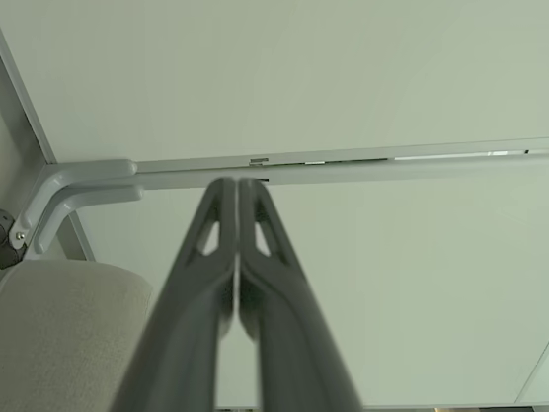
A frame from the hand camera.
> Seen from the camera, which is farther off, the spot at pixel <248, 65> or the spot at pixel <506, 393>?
The spot at pixel <506, 393>, it's more distant.
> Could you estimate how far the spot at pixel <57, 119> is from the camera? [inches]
Maybe 33in.
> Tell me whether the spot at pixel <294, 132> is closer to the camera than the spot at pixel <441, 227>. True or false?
True.
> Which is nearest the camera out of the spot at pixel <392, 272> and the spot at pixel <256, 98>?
The spot at pixel <256, 98> is closer.
